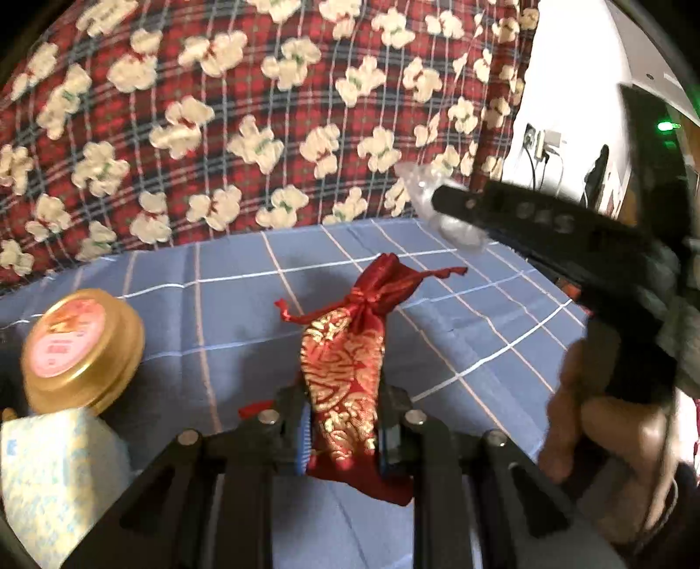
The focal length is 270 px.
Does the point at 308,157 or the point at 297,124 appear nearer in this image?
the point at 297,124

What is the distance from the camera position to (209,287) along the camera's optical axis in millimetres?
245

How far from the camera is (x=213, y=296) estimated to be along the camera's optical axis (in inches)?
9.32

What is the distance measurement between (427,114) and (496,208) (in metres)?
0.377

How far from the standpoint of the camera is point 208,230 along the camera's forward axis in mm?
323

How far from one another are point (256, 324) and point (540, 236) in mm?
207

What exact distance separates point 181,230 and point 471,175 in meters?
0.550

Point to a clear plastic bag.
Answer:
(419, 187)

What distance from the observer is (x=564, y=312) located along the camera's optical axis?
0.303m

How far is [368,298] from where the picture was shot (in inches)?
4.77

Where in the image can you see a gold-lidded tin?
[83, 350]

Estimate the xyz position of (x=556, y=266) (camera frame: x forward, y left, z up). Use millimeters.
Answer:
(66, -69, 11)

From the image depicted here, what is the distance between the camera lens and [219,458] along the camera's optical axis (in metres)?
0.061

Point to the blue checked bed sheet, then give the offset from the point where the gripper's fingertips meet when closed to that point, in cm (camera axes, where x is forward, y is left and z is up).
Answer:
[460, 328], offset (11.9, -11.8, 0.5)

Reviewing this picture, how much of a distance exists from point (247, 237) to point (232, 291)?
0.117 m

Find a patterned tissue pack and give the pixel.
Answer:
[57, 477]

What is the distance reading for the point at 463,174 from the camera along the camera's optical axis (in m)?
0.466

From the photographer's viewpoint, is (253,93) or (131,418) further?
(253,93)

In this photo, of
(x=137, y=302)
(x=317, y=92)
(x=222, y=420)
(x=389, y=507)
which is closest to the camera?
(x=389, y=507)

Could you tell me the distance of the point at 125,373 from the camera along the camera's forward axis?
11.8cm

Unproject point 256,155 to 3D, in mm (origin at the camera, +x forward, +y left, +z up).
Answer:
(291, 109, 182)
